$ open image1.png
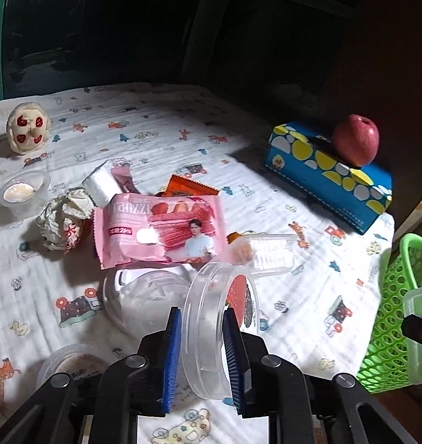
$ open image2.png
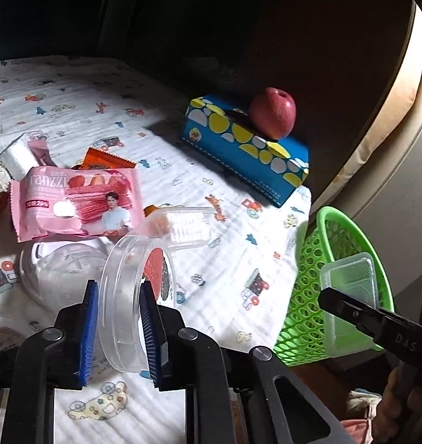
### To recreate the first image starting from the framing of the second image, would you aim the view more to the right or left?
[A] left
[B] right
A

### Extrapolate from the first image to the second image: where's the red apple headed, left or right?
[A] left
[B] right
A

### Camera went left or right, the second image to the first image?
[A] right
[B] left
B

